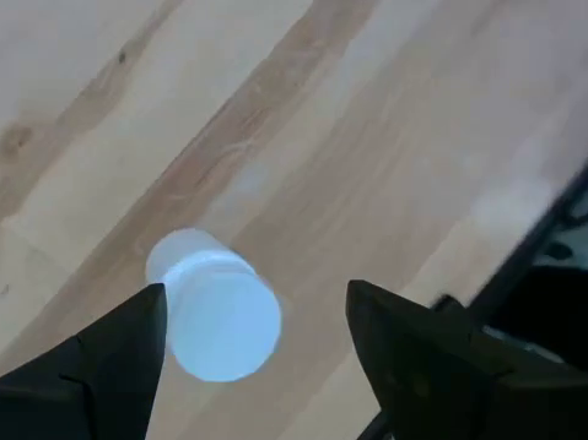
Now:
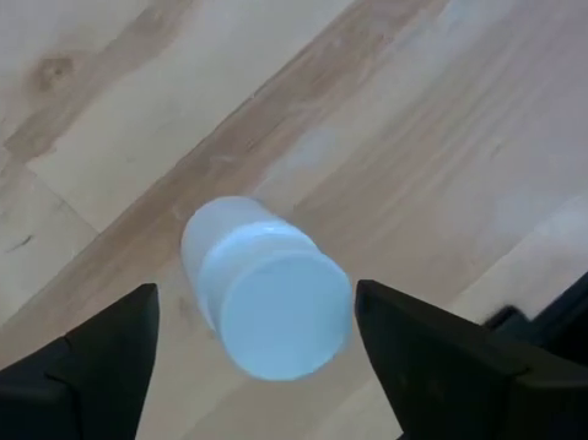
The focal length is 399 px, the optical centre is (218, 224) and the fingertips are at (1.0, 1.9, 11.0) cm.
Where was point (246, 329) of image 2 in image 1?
[192, 339]
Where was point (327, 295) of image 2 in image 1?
[260, 308]
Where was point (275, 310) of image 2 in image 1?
[214, 321]
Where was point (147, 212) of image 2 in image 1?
[112, 251]
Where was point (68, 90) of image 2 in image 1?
[31, 154]
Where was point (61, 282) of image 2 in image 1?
[41, 321]
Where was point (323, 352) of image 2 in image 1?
[259, 354]
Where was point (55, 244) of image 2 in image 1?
[32, 289]
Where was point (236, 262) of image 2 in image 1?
[181, 286]
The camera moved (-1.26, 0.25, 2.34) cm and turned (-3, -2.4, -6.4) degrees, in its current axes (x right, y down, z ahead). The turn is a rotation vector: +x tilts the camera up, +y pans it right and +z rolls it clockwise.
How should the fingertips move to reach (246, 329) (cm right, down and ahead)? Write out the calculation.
Same point in image 1: (192, 339)
Lens distortion: small
Without the rotation = (192, 339) rotated by (3, 2.4, 6.4) degrees = (198, 314)
Shift in x = 198 - 246 = -48 px
Pixels from centre = 198 - 218 = -20 px
Depth = (focal length * move right - pixels from centre * move ahead) / shift = (399 * (-1.26) - (-20) * 2.34) / (-48) = (-502.74 - (-46.8)) / (-48) = -455.94 / (-48) = 9.5 cm
Right of the camera = (x - centre x) * depth / focal length = (246 - 218) * 9.5 / 399 = 0.7 cm
Down from the camera = (y - centre y) * depth / focal length = (329 - 224) * 9.5 / 399 = 2.5 cm
Offset = (right, down, depth) - fingertips = (0.7, 2.5, 9.5) - (1.0, 1.9, 11.0) = (-0.3, 0.6, -1.5) cm
Would the fingertips close on that exact spot? yes
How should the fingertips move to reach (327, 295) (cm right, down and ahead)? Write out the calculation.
Same point in image 1: (260, 308)
Lens distortion: small
Without the rotation = (260, 308) rotated by (3, 2.4, 6.4) degrees = (268, 292)
Shift in x = 268 - 327 = -59 px
Pixels from centre = 268 - 218 = 50 px
Depth = (focal length * move right - pixels from centre * move ahead) / shift = (399 * (-1.26) - 50 * 2.34) / (-59) = (-502.74 - 117) / (-59) = -619.74 / (-59) = 10.5 cm
Right of the camera = (x - centre x) * depth / focal length = (327 - 218) * 10.5 / 399 = 2.9 cm
Down from the camera = (y - centre y) * depth / focal length = (295 - 224) * 10.5 / 399 = 1.9 cm
Offset = (right, down, depth) - fingertips = (2.9, 1.9, 10.5) - (1.0, 1.9, 11.0) = (1.9, 0.0, -0.5) cm
Would the fingertips close on that exact spot? yes
